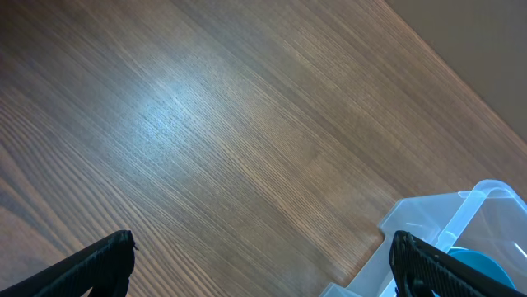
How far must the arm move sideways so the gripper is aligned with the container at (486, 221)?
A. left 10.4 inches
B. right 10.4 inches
B
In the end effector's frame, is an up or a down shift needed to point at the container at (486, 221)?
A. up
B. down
B
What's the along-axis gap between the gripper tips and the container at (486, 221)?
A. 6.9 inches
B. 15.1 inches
A
